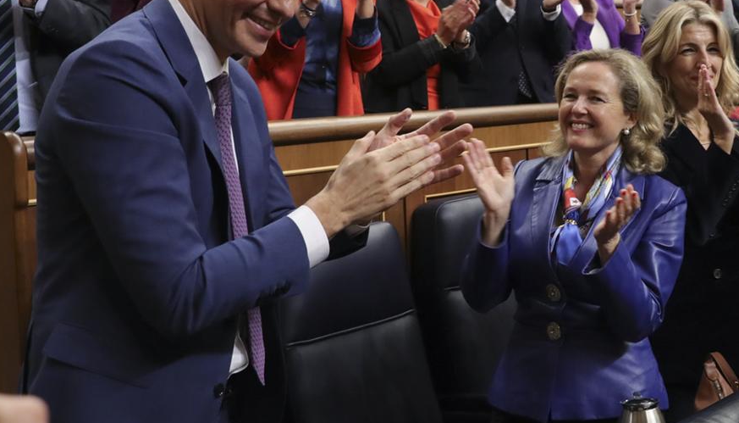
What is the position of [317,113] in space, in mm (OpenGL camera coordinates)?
(-101, 193, -2566)

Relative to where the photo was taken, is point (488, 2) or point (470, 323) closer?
point (470, 323)

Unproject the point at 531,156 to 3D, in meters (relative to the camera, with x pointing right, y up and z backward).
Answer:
(0.31, 0.10, -2.46)

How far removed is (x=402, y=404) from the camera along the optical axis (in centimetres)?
189

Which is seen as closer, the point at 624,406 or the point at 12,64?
the point at 624,406

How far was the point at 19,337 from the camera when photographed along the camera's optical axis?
5.26 feet

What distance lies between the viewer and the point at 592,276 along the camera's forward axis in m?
1.62

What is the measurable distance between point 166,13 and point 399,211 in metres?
0.84

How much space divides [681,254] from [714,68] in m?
0.44

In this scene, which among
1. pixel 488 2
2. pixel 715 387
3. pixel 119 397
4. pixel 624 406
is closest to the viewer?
pixel 119 397

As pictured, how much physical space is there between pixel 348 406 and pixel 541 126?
0.86 meters

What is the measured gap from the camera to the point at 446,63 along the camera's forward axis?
269 cm

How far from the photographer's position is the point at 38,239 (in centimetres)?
128

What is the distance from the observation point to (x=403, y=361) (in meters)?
1.91

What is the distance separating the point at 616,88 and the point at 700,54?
0.35m

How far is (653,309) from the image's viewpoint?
5.42ft

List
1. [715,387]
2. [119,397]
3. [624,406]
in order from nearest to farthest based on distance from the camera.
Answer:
[119,397]
[624,406]
[715,387]

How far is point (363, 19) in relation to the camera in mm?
2588

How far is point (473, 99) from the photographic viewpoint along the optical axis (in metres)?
2.79

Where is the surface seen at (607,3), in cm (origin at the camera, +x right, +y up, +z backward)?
(58, 51, -310)

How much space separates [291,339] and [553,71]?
4.28ft

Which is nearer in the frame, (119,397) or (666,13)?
(119,397)

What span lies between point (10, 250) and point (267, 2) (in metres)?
0.51
